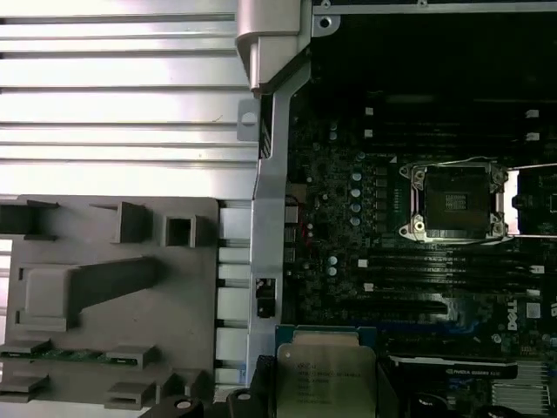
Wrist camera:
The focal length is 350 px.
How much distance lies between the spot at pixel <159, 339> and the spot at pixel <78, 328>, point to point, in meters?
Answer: 0.084 m
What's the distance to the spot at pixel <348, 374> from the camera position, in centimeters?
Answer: 13.6 cm
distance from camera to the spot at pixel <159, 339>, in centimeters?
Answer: 33.6 cm
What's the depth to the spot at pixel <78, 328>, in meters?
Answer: 0.342 m
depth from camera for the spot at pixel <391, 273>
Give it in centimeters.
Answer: 31.0 cm
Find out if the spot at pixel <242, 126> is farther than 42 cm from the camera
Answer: no
